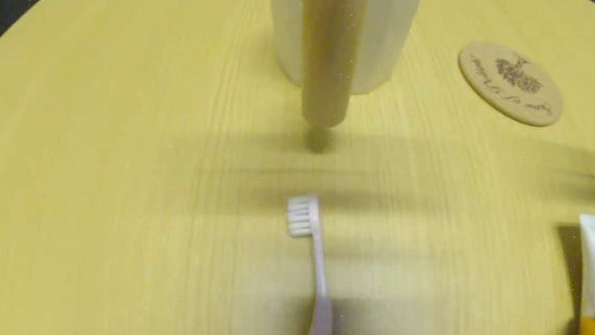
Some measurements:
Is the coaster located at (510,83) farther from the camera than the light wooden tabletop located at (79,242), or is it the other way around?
coaster

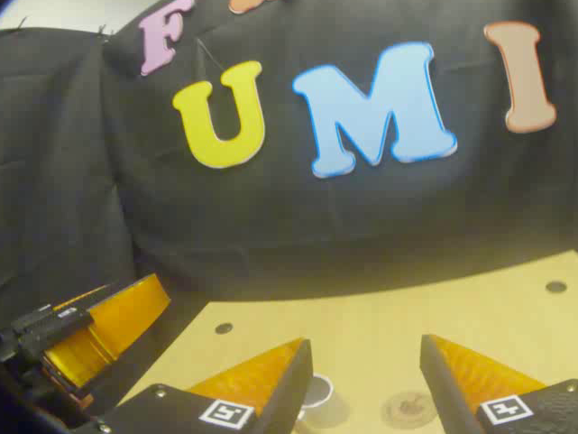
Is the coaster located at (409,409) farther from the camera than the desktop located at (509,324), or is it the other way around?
desktop

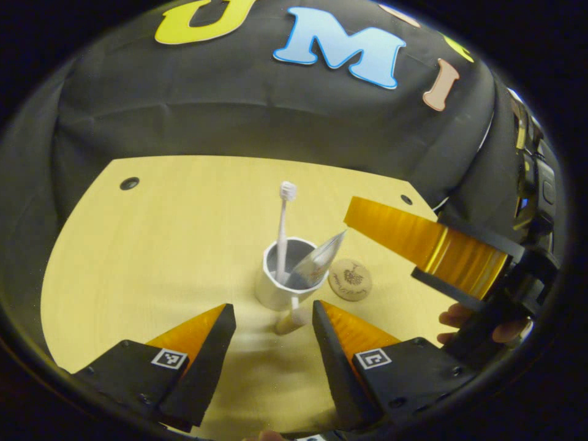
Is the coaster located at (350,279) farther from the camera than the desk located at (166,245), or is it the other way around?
coaster

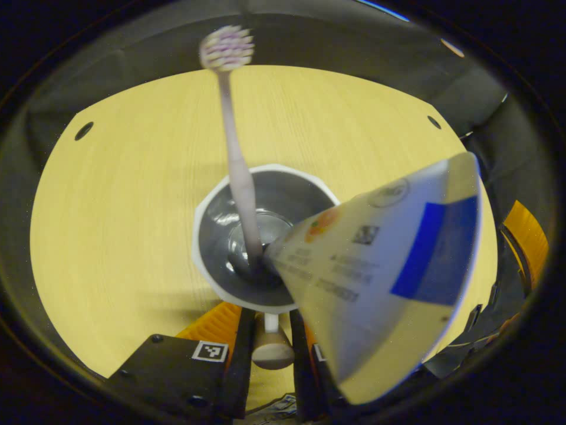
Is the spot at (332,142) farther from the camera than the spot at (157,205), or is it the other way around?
spot at (332,142)

